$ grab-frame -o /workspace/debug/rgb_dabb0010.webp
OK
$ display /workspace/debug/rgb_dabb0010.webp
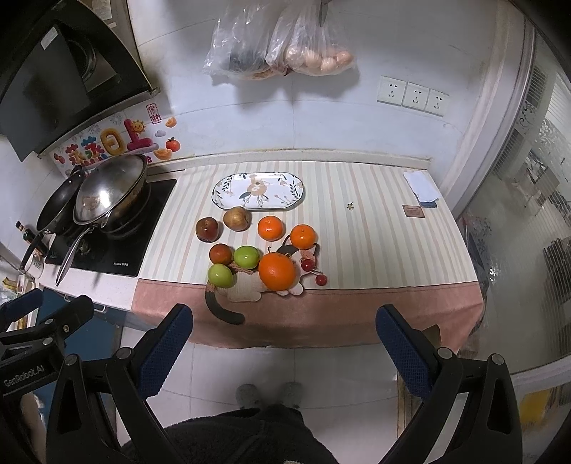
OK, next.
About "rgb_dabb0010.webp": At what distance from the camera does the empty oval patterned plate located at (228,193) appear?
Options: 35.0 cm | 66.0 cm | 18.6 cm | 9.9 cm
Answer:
66.0 cm
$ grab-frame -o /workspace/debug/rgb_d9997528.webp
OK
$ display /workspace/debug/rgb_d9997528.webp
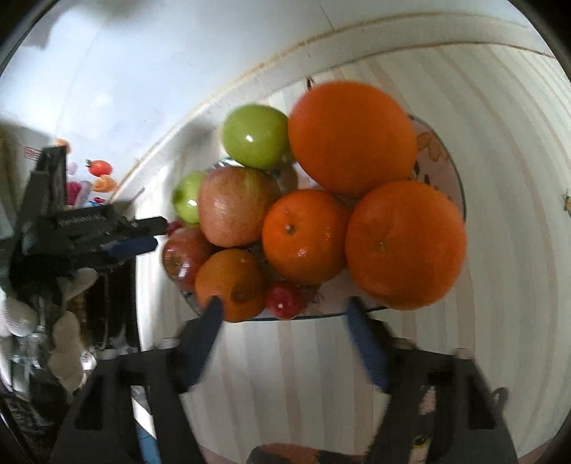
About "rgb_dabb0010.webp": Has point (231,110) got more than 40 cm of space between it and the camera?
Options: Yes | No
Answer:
Yes
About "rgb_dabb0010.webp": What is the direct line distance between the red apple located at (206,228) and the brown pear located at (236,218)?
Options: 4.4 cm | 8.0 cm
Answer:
8.0 cm
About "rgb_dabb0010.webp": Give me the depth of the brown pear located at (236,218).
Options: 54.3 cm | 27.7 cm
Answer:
54.3 cm
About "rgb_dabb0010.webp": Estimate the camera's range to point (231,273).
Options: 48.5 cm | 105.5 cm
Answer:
48.5 cm
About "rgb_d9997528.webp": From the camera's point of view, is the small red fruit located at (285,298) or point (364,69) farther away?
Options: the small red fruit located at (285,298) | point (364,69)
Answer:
point (364,69)
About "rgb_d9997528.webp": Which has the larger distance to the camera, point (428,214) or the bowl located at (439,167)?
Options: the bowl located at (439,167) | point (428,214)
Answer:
the bowl located at (439,167)
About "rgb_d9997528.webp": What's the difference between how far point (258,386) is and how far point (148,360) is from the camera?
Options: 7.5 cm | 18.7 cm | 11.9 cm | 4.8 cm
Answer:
11.9 cm
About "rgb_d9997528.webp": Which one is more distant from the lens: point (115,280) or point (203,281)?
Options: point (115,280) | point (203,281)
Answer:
point (115,280)
